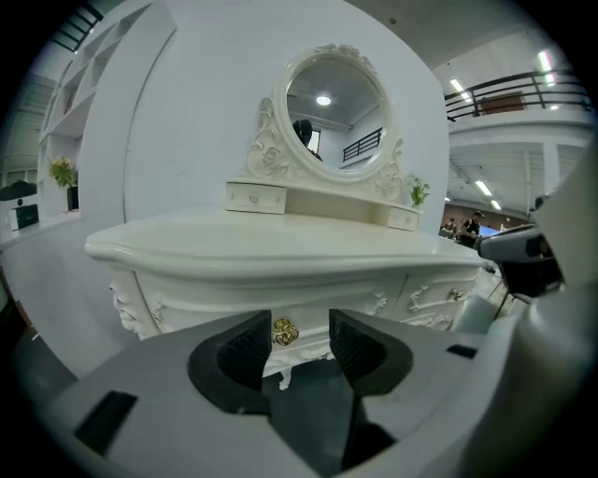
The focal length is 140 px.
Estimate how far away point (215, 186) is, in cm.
47.5
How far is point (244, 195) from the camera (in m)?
0.364
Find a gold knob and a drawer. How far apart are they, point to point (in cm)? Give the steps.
Gold knob: at (283, 326), depth ≈ 14.5 cm
Drawer: at (252, 198), depth ≈ 37.0 cm
Gap in the image plane ≈ 24.1 cm
Depth gap = 37.0 − 14.5 = 22.5 cm
Distance = √(gap in the image plane² + depth gap²) = √(24.1² + 22.5²) = 33.0 cm
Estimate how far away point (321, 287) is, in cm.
14.3
